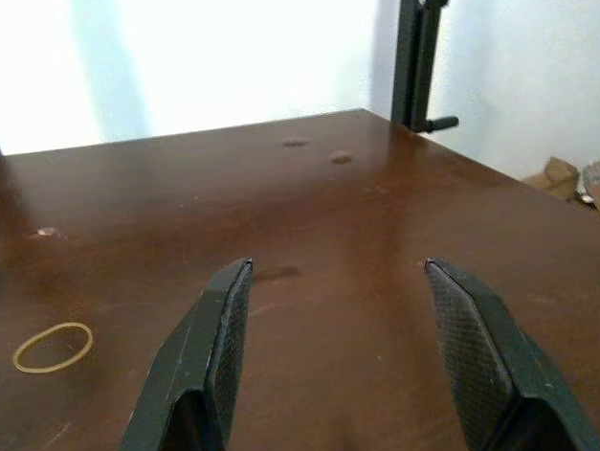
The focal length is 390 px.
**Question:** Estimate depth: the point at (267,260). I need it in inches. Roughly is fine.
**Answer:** about 13 inches

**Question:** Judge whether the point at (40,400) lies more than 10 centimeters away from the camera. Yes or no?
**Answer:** yes

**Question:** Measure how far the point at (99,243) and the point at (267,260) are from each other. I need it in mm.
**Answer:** about 167 millimeters

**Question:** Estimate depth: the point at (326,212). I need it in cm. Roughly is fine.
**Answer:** about 41 centimeters

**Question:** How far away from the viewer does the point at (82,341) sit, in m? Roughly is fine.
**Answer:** about 0.26 meters

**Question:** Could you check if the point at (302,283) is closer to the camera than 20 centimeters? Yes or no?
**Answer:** no

